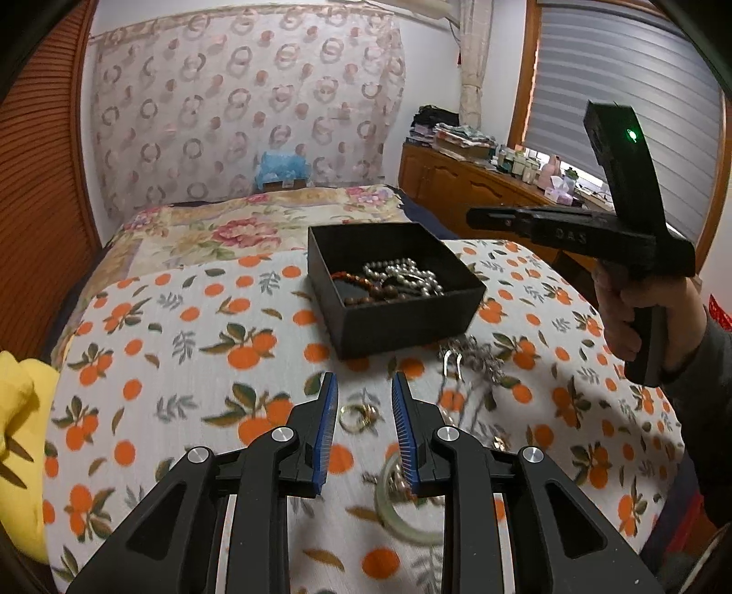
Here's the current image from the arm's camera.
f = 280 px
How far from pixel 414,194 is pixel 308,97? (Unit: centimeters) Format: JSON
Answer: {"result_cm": 113}
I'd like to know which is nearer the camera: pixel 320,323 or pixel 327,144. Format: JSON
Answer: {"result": "pixel 320,323"}
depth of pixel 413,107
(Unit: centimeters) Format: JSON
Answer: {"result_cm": 182}
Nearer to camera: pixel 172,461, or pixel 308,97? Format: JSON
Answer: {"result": "pixel 172,461"}
